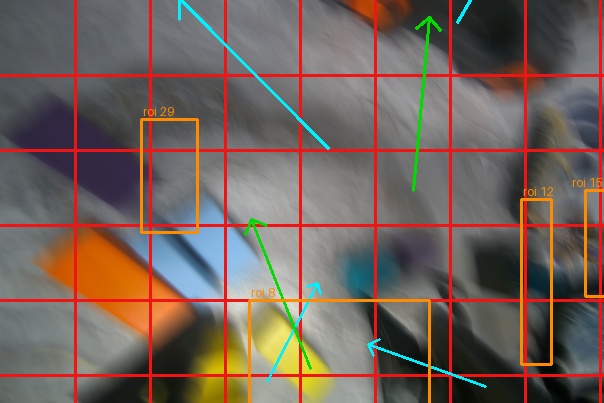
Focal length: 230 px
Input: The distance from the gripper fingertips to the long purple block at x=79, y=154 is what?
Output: 15.3 cm.
